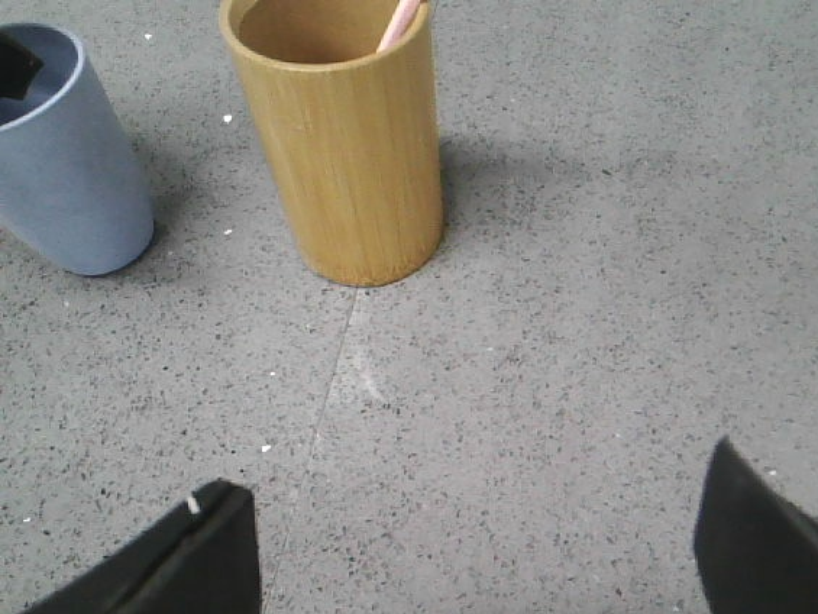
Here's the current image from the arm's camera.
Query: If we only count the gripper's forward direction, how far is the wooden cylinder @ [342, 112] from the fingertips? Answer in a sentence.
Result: Along where the gripper points, the separation between its tips and the wooden cylinder @ [342, 112] is 18.9 centimetres.
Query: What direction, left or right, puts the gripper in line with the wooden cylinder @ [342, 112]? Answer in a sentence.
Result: The side of the gripper that the wooden cylinder @ [342, 112] is on is the left.
